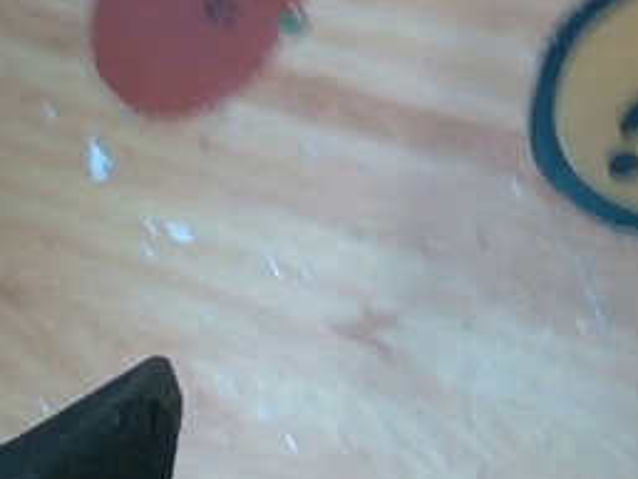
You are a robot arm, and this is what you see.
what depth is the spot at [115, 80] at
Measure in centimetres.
38.1 cm.
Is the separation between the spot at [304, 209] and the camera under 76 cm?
Yes.
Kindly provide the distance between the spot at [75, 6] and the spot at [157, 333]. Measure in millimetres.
121 mm.
